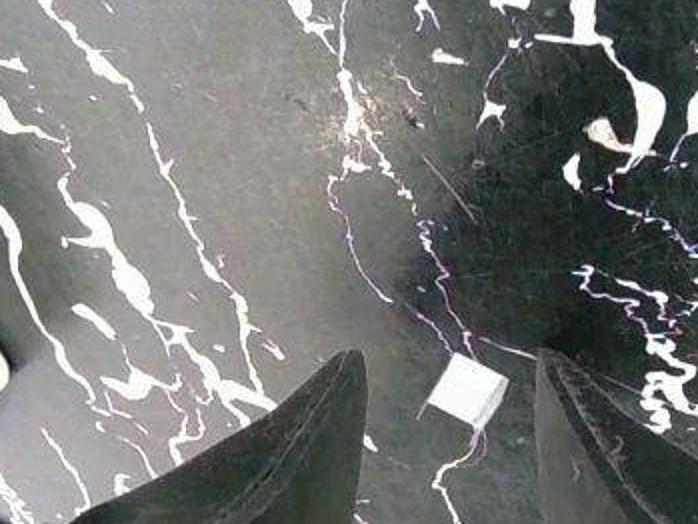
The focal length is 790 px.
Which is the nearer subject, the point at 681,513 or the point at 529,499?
the point at 681,513

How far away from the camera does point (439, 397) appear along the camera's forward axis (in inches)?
6.44

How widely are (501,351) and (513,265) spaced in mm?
21

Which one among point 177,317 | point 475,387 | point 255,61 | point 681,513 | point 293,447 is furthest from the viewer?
point 177,317

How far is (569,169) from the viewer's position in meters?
0.12

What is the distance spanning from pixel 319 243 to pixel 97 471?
0.409 feet

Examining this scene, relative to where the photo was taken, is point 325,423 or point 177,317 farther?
point 177,317

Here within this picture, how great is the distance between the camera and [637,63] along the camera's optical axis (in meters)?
0.11

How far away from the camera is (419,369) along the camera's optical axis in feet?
0.53

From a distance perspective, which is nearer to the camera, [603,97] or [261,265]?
[603,97]

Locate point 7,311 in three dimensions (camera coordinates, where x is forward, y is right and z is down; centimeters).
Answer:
(20.7, -8.4, 1.2)

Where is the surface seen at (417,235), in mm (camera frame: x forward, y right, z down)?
(142, 13, -5)

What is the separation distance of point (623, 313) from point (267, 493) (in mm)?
77

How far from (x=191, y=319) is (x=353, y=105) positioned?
0.07 m

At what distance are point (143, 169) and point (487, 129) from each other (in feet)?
0.23

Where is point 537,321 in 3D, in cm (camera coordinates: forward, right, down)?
(14.2, 3.5, 1.1)

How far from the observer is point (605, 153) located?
0.389ft

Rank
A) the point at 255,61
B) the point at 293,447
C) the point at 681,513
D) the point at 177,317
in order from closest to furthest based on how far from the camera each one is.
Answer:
the point at 681,513, the point at 293,447, the point at 255,61, the point at 177,317

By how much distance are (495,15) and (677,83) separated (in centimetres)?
2.8

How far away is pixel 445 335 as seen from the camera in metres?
0.15

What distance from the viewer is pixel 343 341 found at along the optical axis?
16.5cm

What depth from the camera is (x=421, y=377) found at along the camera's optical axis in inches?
6.40

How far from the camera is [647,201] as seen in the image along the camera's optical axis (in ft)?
0.39
